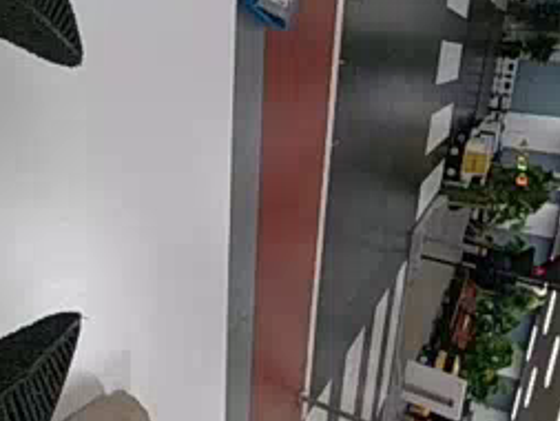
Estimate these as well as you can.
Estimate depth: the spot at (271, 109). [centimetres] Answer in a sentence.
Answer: The estimated depth of the spot at (271, 109) from the camera is 225.2 centimetres.
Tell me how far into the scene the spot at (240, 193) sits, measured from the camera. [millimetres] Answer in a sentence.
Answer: The camera sees the spot at (240, 193) at a depth of 2137 millimetres.
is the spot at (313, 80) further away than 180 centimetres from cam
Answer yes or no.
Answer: Yes.
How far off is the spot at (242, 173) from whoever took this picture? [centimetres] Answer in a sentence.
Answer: The camera is separated from the spot at (242, 173) by 212.8 centimetres.
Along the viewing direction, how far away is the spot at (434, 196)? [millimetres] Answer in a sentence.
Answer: The distance from the camera to the spot at (434, 196) is 8238 millimetres.
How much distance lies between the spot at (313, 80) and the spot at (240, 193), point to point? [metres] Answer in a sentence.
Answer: The actual distance between the spot at (313, 80) and the spot at (240, 193) is close to 0.894 metres.
